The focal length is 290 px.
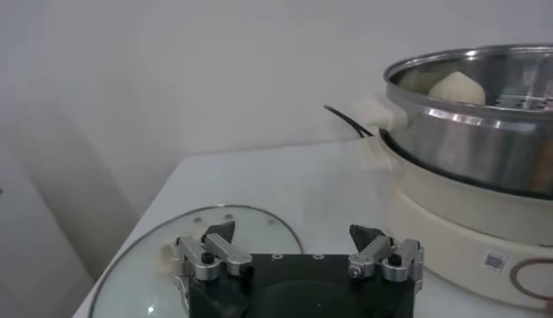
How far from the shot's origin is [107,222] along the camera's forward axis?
83.7cm

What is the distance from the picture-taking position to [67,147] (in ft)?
2.370

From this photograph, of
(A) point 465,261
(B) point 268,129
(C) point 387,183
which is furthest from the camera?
(B) point 268,129

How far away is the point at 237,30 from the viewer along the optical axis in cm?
60.0

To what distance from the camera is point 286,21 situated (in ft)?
1.940

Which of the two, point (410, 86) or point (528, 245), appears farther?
point (410, 86)

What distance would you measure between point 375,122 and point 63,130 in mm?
752

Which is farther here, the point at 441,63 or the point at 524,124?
the point at 441,63

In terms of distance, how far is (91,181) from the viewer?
0.771 m

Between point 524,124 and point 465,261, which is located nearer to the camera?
point 524,124

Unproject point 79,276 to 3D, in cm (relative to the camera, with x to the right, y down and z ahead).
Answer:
(-51.1, 29.9, 72.1)

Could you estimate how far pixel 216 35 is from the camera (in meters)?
0.605

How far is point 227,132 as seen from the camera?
27.83 inches

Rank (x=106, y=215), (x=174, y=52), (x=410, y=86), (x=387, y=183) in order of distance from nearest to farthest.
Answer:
(x=387, y=183)
(x=410, y=86)
(x=174, y=52)
(x=106, y=215)

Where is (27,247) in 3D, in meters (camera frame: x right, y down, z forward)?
(-0.547, 0.190, 0.614)

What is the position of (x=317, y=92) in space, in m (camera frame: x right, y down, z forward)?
(0.091, -0.158, 0.660)

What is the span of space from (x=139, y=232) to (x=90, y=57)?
415 millimetres

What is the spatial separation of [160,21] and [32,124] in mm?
426

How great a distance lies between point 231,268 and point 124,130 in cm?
67.0

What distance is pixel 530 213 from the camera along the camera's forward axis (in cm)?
24.0

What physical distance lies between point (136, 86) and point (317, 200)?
0.487m

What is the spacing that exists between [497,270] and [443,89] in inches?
9.37

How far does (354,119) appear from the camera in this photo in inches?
27.16
